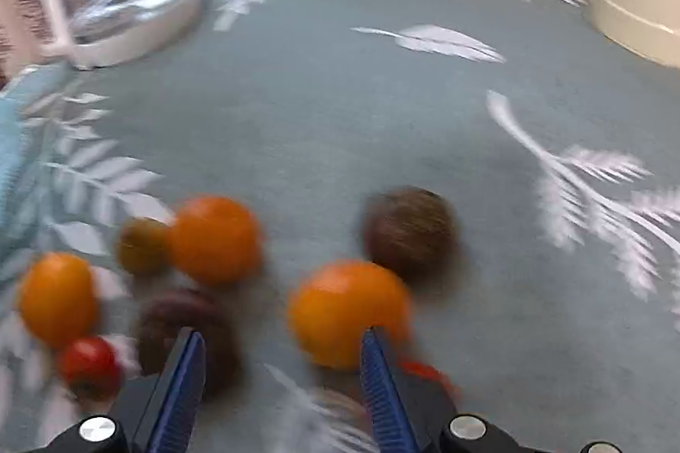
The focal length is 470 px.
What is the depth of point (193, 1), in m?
0.43
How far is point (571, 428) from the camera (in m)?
0.13
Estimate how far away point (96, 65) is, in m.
0.42
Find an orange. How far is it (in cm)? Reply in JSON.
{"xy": [344, 299], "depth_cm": 15.5}
